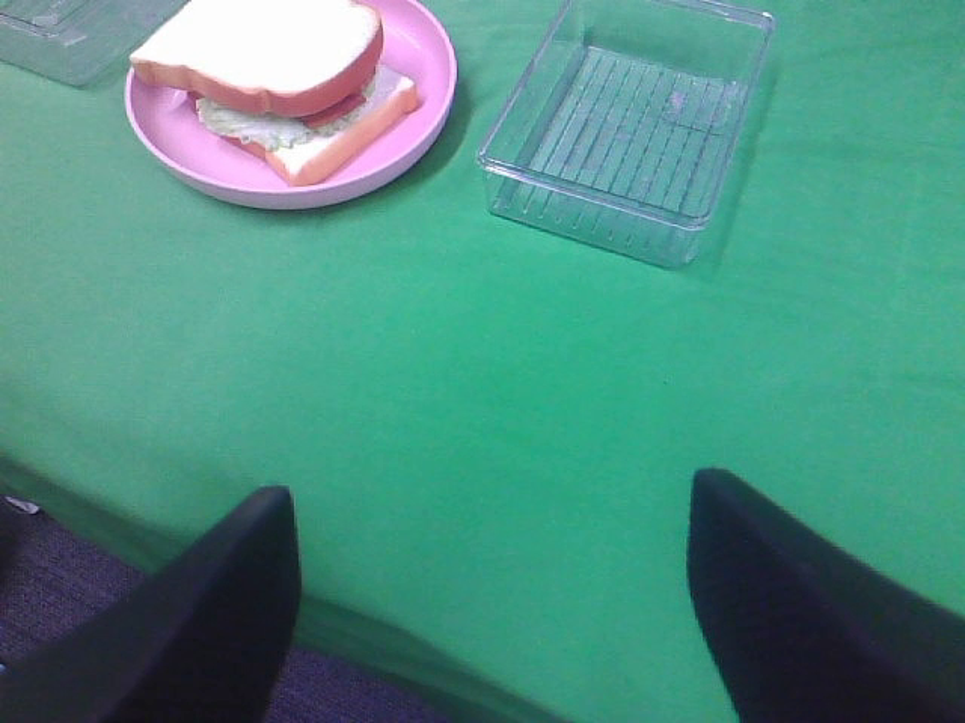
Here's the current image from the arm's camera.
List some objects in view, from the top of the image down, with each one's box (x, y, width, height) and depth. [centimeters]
- pink plate: [125, 0, 332, 209], 51.8 cm
- sandwich: [130, 0, 289, 185], 42.8 cm
- clear plastic basket: [478, 0, 297, 267], 48.9 cm
- clear plastic basket: [0, 0, 185, 86], 52.8 cm

